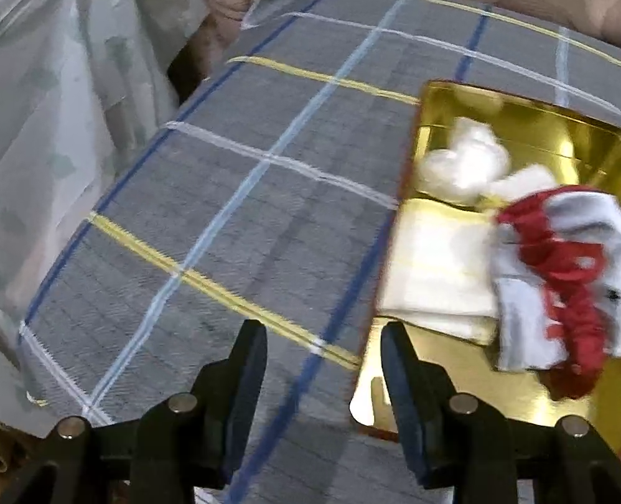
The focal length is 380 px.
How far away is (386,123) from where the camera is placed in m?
0.296

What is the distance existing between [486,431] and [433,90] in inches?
9.51

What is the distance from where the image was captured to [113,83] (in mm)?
606

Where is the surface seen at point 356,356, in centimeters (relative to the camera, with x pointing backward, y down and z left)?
(-20.9, 5.9, -2.6)

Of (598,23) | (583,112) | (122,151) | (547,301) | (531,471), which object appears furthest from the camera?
(122,151)

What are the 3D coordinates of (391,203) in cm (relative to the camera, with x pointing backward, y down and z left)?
(-25.8, -3.3, -5.6)

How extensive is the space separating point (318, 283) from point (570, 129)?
22.5 cm

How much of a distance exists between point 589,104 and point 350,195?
0.276 meters

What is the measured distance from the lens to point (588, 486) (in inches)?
1.88

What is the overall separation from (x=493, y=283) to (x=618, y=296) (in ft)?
0.239

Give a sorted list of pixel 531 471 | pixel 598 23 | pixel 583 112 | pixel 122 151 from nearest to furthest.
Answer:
1. pixel 531 471
2. pixel 583 112
3. pixel 598 23
4. pixel 122 151

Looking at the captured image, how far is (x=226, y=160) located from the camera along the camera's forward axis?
0.290 metres

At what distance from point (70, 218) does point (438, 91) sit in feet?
2.169

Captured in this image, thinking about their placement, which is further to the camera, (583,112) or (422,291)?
(583,112)

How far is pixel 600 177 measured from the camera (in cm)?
24.0

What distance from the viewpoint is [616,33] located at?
1.012ft

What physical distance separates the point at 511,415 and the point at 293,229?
18.0 cm

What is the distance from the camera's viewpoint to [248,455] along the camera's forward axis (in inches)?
7.10

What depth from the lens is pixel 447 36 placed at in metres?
0.353

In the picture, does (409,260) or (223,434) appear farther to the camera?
(409,260)

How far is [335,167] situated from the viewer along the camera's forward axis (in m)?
0.277

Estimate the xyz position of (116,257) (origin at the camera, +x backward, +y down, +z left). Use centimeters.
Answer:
(-25.4, 0.6, 14.3)

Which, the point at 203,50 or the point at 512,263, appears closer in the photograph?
the point at 512,263
